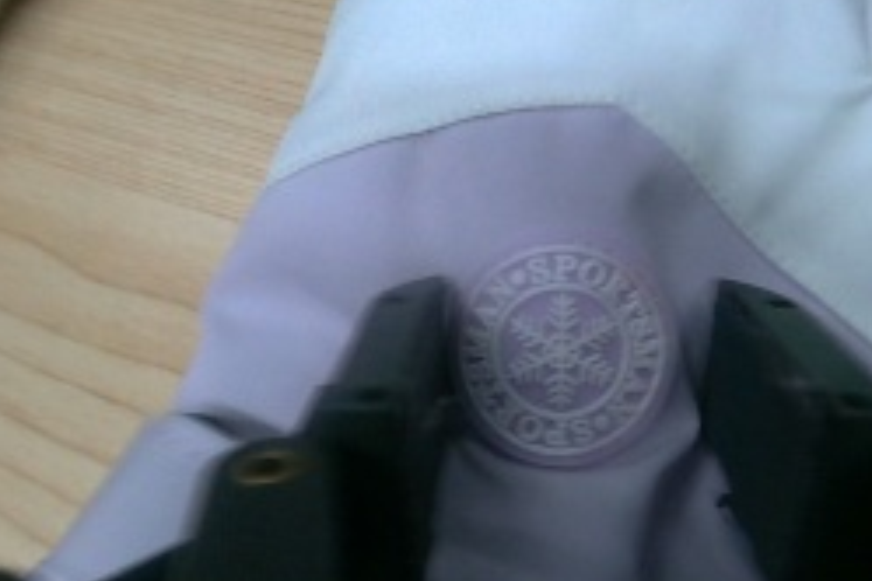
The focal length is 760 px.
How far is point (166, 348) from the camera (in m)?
0.135
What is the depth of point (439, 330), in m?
0.093
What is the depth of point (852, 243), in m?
0.105
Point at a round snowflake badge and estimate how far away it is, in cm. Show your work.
Pixel: (569, 351)
Edge pixels: (460, 355), (674, 355)
Size in pixels = 674 − 460 = 214 px
Physical size ≈ 2.7 cm
Distance = focal length × physical size / size in pixels = 760 × 2.7 / 214 = 9.6 cm
